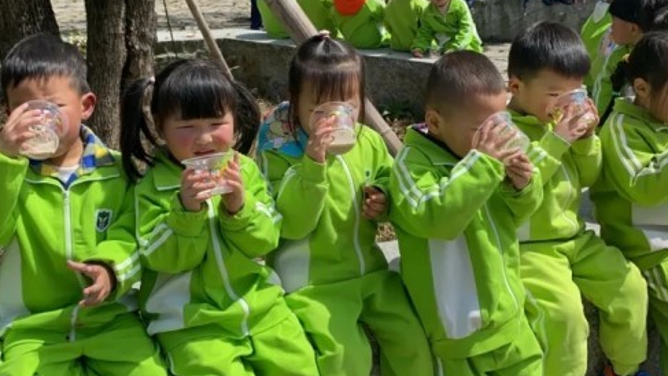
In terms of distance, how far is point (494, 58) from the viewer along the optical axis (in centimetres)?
860

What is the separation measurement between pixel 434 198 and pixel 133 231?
0.84 metres

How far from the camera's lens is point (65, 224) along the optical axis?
2294mm

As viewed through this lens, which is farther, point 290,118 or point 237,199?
point 290,118

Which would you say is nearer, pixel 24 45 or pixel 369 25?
pixel 24 45

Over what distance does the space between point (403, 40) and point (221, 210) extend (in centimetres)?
554

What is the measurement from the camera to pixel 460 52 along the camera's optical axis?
8.61 ft

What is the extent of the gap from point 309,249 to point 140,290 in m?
0.51

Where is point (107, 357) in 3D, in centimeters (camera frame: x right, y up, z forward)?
(-60, -45, 225)

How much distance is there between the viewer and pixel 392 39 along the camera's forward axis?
7.67m

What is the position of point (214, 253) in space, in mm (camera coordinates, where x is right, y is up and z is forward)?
(-325, -177, 2306)

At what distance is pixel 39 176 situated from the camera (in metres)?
2.30

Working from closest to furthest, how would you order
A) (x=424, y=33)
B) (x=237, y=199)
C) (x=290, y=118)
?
1. (x=237, y=199)
2. (x=290, y=118)
3. (x=424, y=33)

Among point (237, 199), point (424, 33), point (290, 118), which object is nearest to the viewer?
point (237, 199)

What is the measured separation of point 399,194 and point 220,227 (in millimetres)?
532

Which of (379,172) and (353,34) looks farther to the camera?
(353,34)

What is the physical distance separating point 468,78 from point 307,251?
69 cm

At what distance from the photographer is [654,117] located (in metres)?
2.93

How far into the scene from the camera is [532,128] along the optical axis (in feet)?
9.18

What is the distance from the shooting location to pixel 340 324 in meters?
2.45

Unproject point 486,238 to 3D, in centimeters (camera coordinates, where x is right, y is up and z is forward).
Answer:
(44, -15, 251)

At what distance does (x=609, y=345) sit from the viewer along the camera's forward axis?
291cm

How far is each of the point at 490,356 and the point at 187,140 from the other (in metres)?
1.08
